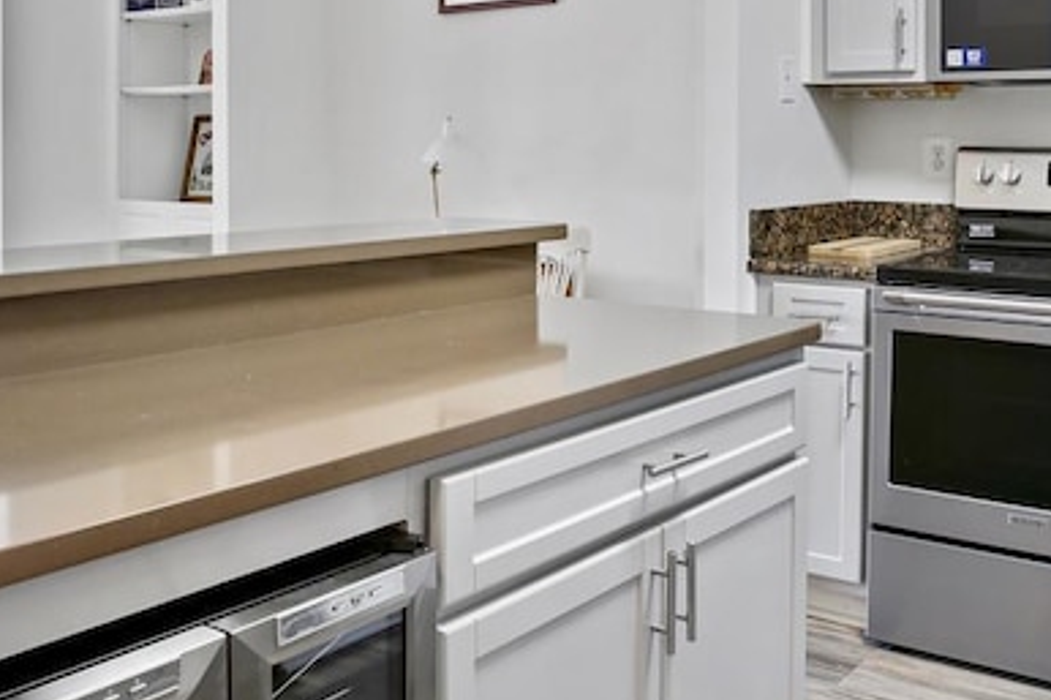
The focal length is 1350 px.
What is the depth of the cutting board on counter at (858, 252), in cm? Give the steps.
Edge pixels: (807, 252), (922, 252)
Physical span: about 31.1 cm
Span in the image = 922 - 807 = 115 px
Distance from the camera = focal length * physical span / span in the image = 1350 * 31.1 / 115 = 365.1 cm
